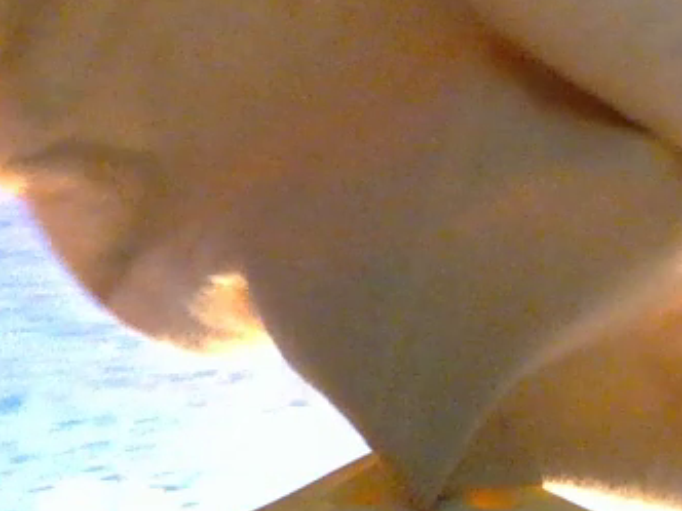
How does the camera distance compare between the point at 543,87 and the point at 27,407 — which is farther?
the point at 27,407

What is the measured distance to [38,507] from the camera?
18.6 cm

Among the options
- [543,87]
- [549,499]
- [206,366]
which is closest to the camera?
[549,499]

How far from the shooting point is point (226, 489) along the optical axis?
0.187 meters

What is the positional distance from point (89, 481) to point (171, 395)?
0.027m

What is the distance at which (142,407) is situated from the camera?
183mm

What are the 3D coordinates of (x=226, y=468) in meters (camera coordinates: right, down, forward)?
(-0.025, 0.048, 0.186)

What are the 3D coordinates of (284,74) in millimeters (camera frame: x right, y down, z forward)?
(-10, -33, 144)

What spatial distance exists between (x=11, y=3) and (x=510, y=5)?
3.47 inches

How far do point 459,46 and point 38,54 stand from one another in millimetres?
76

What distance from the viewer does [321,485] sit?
8.3 centimetres

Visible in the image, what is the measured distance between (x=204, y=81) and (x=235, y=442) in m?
0.083

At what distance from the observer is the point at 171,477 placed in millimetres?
186

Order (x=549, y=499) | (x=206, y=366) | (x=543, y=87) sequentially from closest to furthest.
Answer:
(x=549, y=499), (x=543, y=87), (x=206, y=366)

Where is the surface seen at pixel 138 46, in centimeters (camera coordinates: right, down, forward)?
(-3.6, -3.8, 14.5)

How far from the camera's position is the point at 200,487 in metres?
0.186

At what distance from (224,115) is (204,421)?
73 mm

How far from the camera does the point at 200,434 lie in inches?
7.25

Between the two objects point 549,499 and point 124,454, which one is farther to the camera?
point 124,454

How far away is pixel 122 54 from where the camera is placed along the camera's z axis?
14.6cm

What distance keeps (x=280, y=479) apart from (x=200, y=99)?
3.52 inches

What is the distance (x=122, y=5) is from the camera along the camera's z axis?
0.469 feet

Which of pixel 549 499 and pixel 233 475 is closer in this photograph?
pixel 549 499
